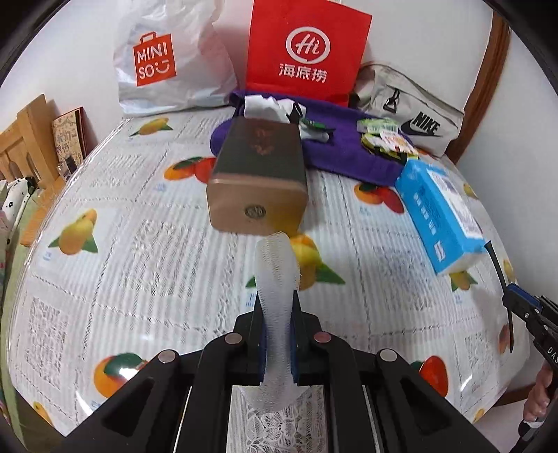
Width across the bronze-ended dark box, please.
2.9 in

How far from the camera would you say the purple towel is?
9.9 in

